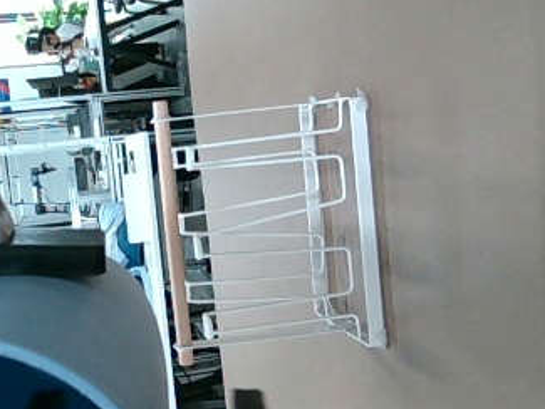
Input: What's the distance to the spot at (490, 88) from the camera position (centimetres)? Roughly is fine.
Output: 44
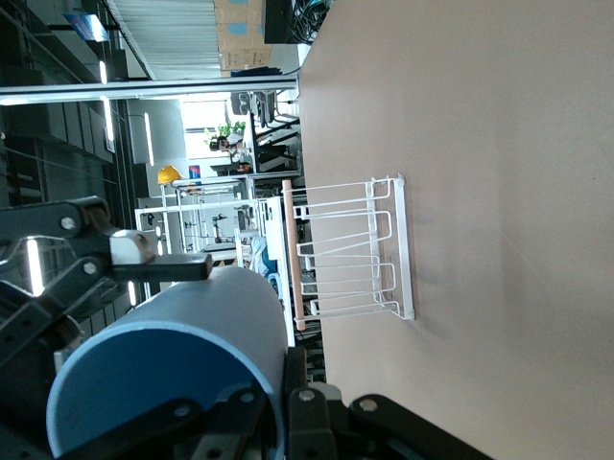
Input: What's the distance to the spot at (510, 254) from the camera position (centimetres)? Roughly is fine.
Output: 38
